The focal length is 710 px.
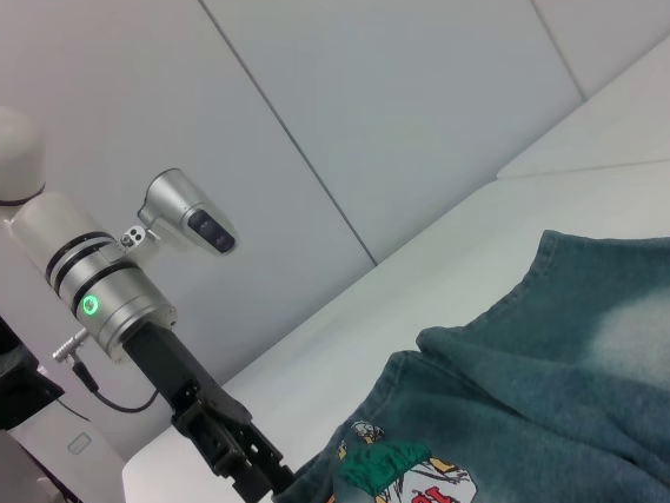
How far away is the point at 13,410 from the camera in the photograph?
60.04 inches

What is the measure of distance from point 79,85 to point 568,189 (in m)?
0.548

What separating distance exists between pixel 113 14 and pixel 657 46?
0.762 m

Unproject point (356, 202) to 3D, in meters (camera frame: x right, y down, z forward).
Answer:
(0.028, -0.065, 0.934)

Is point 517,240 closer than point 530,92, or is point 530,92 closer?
point 517,240

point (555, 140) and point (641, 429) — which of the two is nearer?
point (641, 429)

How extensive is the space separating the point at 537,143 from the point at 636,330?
577 mm

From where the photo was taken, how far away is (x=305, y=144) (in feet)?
2.963

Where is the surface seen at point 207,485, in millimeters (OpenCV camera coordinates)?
(-112, 208, 640)

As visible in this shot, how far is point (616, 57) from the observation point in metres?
1.034

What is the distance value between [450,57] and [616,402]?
67.8cm

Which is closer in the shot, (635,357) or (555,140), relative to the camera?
(635,357)

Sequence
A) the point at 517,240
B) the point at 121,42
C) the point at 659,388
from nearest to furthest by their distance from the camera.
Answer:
the point at 659,388
the point at 517,240
the point at 121,42

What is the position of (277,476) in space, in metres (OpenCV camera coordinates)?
(-0.039, 0.151, 0.484)

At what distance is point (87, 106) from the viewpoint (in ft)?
2.668

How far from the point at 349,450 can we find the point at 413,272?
359mm

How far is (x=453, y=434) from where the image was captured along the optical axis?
46.2cm

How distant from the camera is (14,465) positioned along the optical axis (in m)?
2.703

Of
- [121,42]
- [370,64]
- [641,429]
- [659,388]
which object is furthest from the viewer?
[370,64]

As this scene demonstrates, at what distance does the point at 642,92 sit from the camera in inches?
35.34

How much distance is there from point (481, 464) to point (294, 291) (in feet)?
1.706

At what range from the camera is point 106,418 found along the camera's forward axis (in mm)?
852

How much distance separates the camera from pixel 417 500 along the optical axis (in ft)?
1.394
